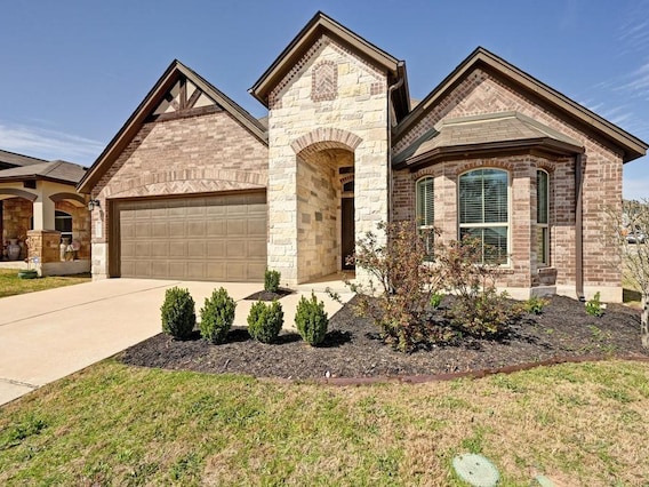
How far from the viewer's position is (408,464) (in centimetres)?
226

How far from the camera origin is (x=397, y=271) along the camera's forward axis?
14.6 feet

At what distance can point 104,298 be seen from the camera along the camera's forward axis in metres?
8.09

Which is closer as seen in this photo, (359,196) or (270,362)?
(270,362)

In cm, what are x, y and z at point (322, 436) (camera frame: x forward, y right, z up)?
(261, -1, -160)

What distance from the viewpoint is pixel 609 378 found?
346 centimetres

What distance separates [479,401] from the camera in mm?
3058

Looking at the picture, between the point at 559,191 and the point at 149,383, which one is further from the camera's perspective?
the point at 559,191

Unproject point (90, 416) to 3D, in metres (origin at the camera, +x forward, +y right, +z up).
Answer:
(3.02, -2.17, -1.61)

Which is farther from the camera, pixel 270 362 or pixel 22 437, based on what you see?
pixel 270 362

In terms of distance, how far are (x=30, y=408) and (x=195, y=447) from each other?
1970mm

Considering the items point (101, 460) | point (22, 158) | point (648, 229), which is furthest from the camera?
point (22, 158)

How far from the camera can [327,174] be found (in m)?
10.7

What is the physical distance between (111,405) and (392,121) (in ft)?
31.1

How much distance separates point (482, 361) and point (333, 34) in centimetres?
851

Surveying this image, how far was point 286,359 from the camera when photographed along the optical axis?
4.10m

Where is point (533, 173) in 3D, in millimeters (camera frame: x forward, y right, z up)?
(6928, 4781, 1613)

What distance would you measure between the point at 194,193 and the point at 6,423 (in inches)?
327

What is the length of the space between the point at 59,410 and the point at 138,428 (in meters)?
0.99

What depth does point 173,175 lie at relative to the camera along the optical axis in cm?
1057

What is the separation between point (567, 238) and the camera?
24.5ft

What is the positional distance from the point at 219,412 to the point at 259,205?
7485 millimetres

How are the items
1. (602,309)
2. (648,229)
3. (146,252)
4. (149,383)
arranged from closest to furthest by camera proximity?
1. (149,383)
2. (648,229)
3. (602,309)
4. (146,252)
